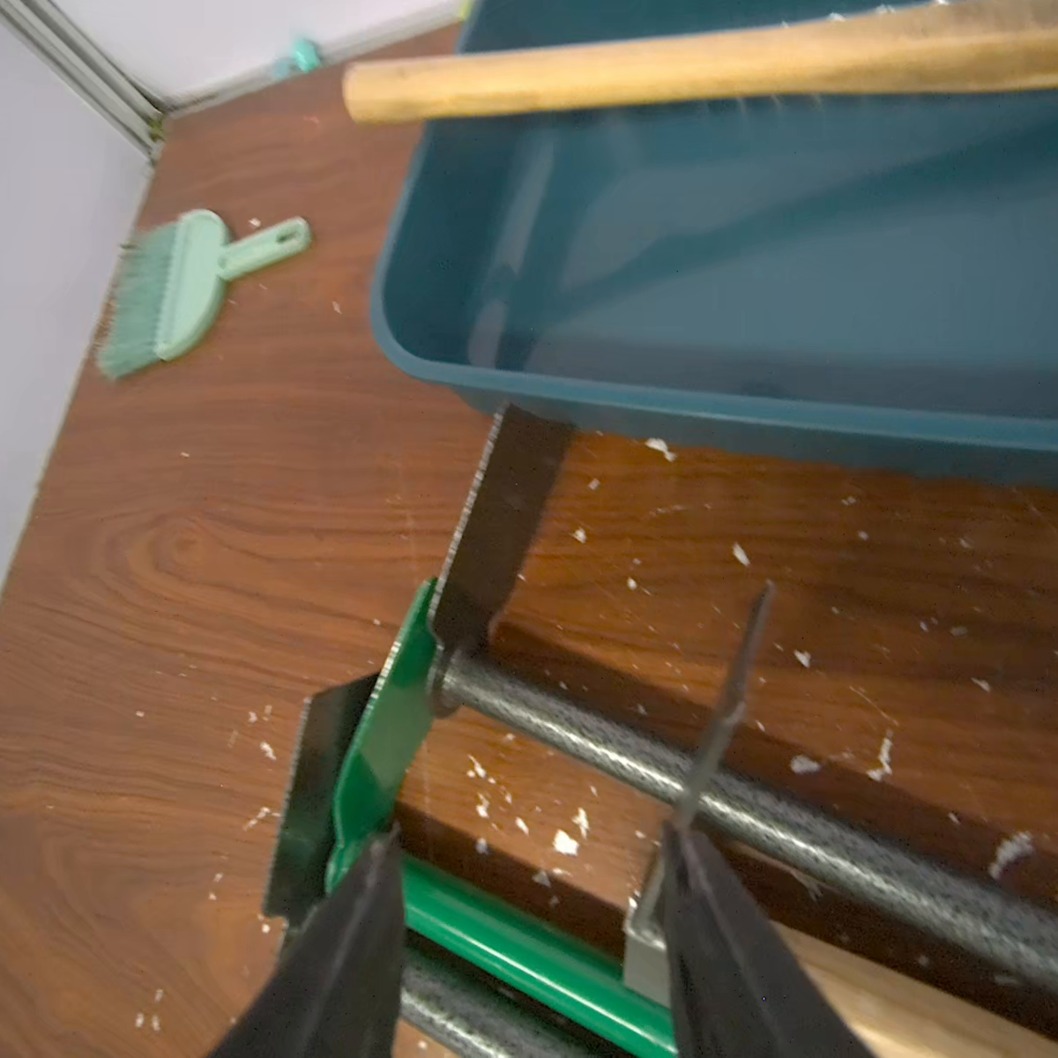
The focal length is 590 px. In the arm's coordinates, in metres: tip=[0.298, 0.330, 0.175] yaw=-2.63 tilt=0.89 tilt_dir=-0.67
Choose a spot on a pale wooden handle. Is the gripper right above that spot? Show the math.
Pale wooden handle: pixel (972, 46)
Going straight down, the gripper lands at: (700, 812)
Offset right in the image: about 0.122 m
Offset up in the image: about 0.237 m
Image right, in the arm's axes = (cos(yaw), sin(yaw)) = (cos(-2.63), sin(-2.63)) = (-0.872, -0.490)
Image up, in the arm's axes = (-sin(yaw), cos(yaw)) = (0.490, -0.872)
Move = offset right * image right + offset up * image up = 0.122 * (-0.872, -0.490) + 0.237 * (0.490, -0.872) = (0.010, -0.266) m
New position = tip + move = (0.298, 0.330) + (0.010, -0.266) = (0.308, 0.064) m
Length of the move = sqrt(0.010^2 + (-0.266)^2) = 0.266 m
Lined up (within 0.02 m)? 0.266 >= 0.02, so no
